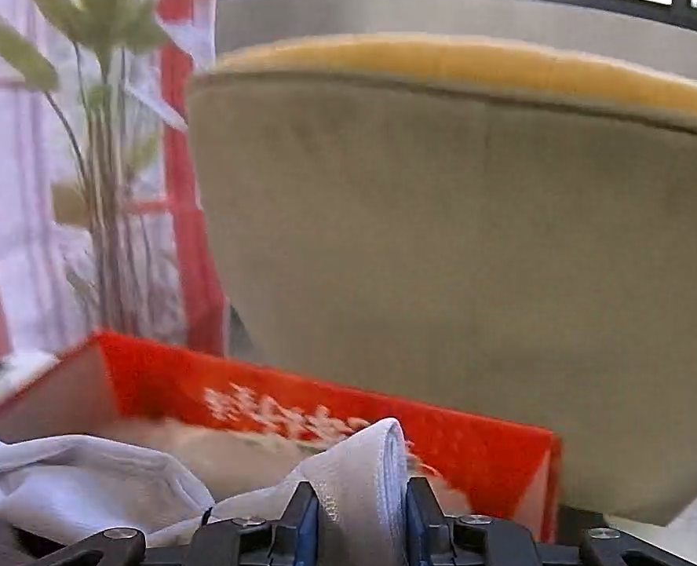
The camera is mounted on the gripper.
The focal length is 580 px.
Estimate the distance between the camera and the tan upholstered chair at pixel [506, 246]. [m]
0.295 m
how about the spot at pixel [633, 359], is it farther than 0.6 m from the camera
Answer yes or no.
no
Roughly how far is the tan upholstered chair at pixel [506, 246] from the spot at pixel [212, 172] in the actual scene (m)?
0.194 m
